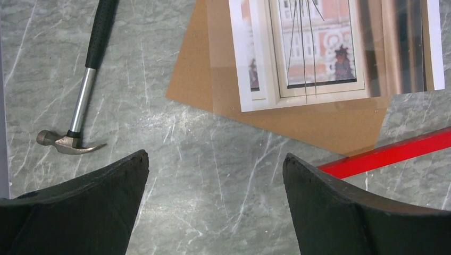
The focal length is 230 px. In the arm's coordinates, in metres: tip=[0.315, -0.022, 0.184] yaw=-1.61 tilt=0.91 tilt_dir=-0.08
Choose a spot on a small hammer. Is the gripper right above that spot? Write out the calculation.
Small hammer: at (66, 143)
Where the gripper would land: (214, 144)
Offset right in the image ~ -0.192 m
Offset up in the image ~ -0.001 m
Image right, in the arm's axes = (cos(yaw), sin(yaw)) = (cos(-1.61), sin(-1.61)) = (-0.039, -0.999)
Image up, in the arm's axes = (-sin(yaw), cos(yaw)) = (0.999, -0.039)
Move = offset right * image right + offset up * image up = -0.192 * (-0.039, -0.999) + (-0.001) * (0.999, -0.039) = (0.006, 0.192) m
New position = tip + move = (0.315, -0.022) + (0.006, 0.192) = (0.321, 0.170) m
Distance to move = sqrt(0.006**2 + 0.192**2) = 0.192 m
Lined up (within 0.02 m)? 0.192 >= 0.02, so no
